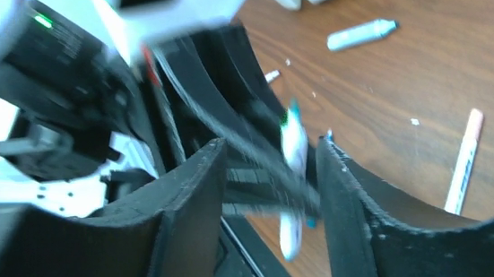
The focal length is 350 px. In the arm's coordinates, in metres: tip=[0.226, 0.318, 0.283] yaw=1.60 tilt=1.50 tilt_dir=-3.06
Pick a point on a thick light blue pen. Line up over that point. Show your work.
Thick light blue pen: pixel (361, 35)
Spot straight below the gripper: (445, 252)
Offset right in the image ≈ -0.028 m
Offset up in the image ≈ 0.276 m
Image right, in the arm's axes = (cos(yaw), sin(yaw)) = (cos(1.60), sin(1.60)) = (-0.029, 1.000)
Image up, in the arm's axes = (-sin(yaw), cos(yaw)) = (-1.000, -0.029)
Move = offset right × image right + offset up × image up = -0.028 × (-0.029, 1.000) + 0.276 × (-1.000, -0.029) = (-0.275, -0.036) m
Goal = tip + move = (0.226, 0.318) + (-0.275, -0.036) = (-0.049, 0.282) m
Distance to move = √((-0.275)² + (-0.036)²) = 0.277 m
Lined up already (within 0.02 m)? 0.277 ≥ 0.02, so no
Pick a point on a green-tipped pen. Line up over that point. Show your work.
Green-tipped pen: pixel (294, 142)
Spot straight below the gripper: (445, 252)
Offset right in the image ≈ -0.005 m
Offset up in the image ≈ 0.014 m
Image right, in the arm's axes = (cos(yaw), sin(yaw)) = (cos(1.60), sin(1.60)) = (-0.029, 1.000)
Image up, in the arm's axes = (-sin(yaw), cos(yaw)) = (-1.000, -0.029)
Move = offset right × image right + offset up × image up = -0.005 × (-0.029, 1.000) + 0.014 × (-1.000, -0.029) = (-0.014, -0.005) m
Goal = tip + move = (0.226, 0.318) + (-0.014, -0.005) = (0.212, 0.313) m
Distance to move = √((-0.014)² + (-0.005)²) = 0.015 m
Lined up already (within 0.02 m)? 0.015 < 0.02, so yes
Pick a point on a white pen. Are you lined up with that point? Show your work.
White pen: pixel (463, 160)
Spot straight below the gripper: (445, 252)
Offset right in the image ≈ 0.040 m
Offset up in the image ≈ 0.077 m
Image right, in the arm's axes = (cos(yaw), sin(yaw)) = (cos(1.60), sin(1.60)) = (-0.029, 1.000)
Image up, in the arm's axes = (-sin(yaw), cos(yaw)) = (-1.000, -0.029)
Move = offset right × image right + offset up × image up = 0.040 × (-0.029, 1.000) + 0.077 × (-1.000, -0.029) = (-0.078, 0.038) m
Goal = tip + move = (0.226, 0.318) + (-0.078, 0.038) = (0.148, 0.356) m
Distance to move = √((-0.078)² + 0.038²) = 0.087 m
Lined up (within 0.02 m)? 0.087 ≥ 0.02, so no
